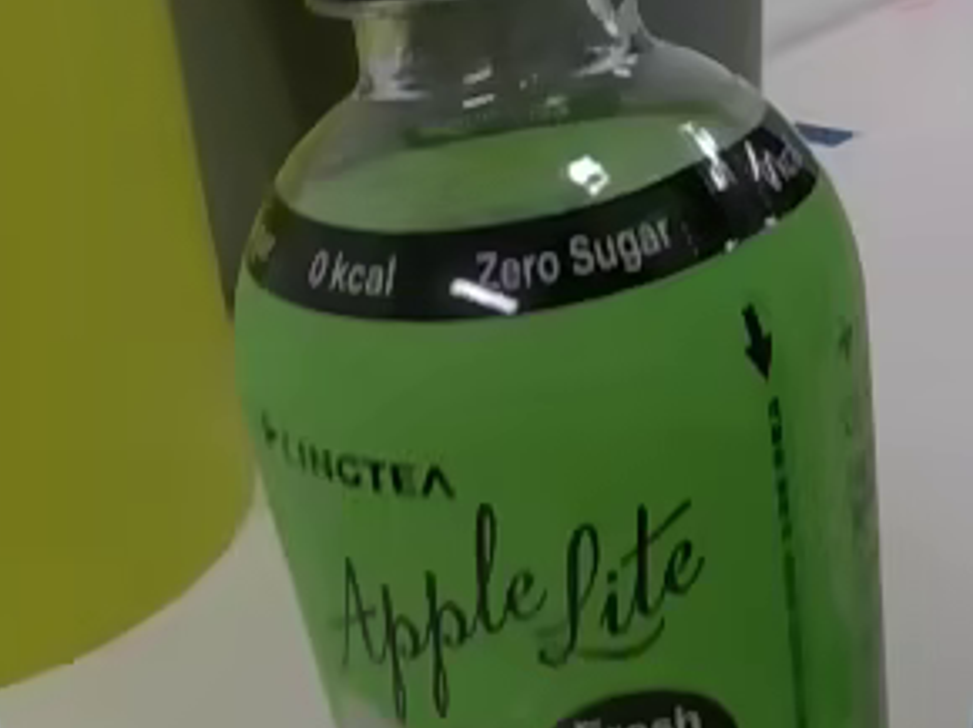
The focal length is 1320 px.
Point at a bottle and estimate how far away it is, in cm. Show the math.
Location: (578, 712)
Edges: (289, 575), (877, 524)
Size in pixels = √((877 − 289)² + (575 − 524)²) = 590 px
True size ≈ 5.7 cm
Distance from the camera = focal length × true size ÷ size in pixels = 1320 × 5.7 ÷ 590 = 12.8 cm
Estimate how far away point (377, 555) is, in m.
0.115
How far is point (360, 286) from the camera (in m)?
0.109
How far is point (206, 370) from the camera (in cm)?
37.2
